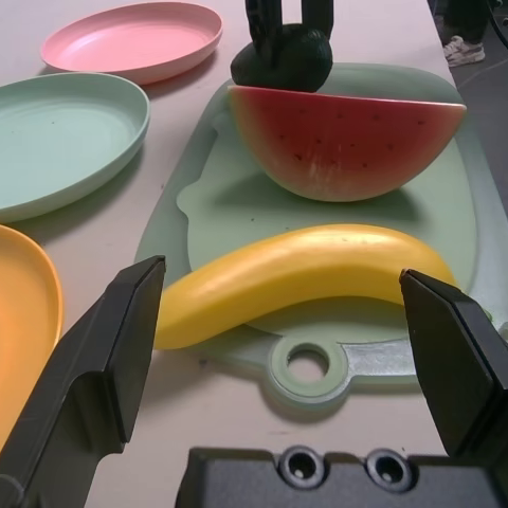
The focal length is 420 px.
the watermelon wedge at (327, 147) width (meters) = 0.060
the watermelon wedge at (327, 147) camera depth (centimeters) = 24.2
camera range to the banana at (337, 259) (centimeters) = 19.6
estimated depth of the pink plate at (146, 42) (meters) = 0.479
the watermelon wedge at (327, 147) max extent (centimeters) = 11.3
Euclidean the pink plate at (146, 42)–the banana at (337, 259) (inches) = 16.1
